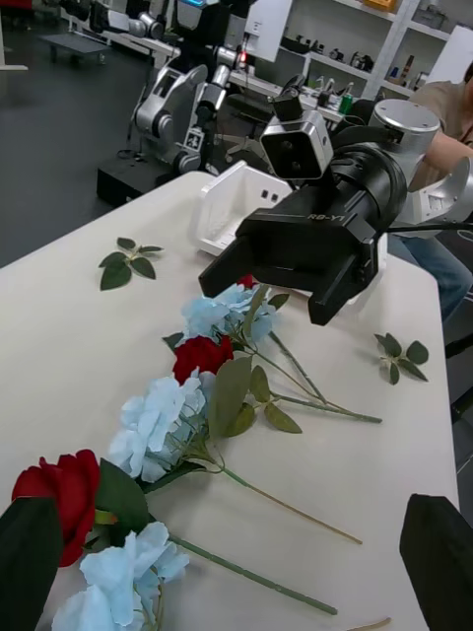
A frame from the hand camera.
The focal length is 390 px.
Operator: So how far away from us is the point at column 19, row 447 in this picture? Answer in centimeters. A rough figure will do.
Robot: about 40 centimeters
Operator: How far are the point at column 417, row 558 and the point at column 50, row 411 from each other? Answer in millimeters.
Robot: about 431 millimeters
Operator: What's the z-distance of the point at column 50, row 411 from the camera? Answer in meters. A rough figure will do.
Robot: about 0.44 meters
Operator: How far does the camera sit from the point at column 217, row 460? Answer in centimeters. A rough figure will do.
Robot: about 45 centimeters
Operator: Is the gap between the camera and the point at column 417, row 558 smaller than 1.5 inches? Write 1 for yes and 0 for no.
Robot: 0
